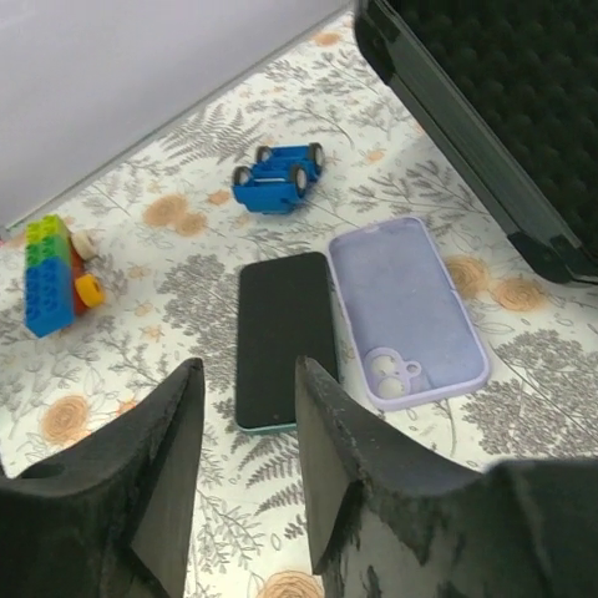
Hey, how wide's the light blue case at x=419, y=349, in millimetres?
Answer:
76
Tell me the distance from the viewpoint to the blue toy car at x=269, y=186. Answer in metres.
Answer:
0.429
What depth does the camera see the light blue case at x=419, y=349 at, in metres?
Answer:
0.343
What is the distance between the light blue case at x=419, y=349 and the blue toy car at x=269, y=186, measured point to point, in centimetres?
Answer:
17.6
